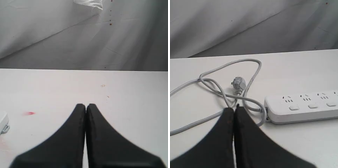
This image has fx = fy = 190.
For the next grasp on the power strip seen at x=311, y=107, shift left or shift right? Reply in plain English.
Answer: From the hand's current position, the power strip seen at x=311, y=107 is to the right.
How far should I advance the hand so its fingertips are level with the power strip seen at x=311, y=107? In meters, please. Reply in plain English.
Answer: In the pointing direction, the distance still to close between the jaws and the power strip seen at x=311, y=107 is 0.232 m.
